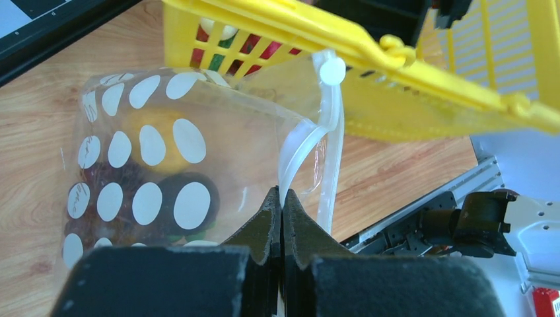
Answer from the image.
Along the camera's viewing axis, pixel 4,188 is 10.2 inches out.
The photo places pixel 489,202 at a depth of 16.0 inches.
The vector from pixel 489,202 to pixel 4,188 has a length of 22.6 inches.
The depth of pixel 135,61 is 12.9 inches.
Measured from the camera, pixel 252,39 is 7.9 inches away.
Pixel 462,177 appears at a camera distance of 23.5 inches.
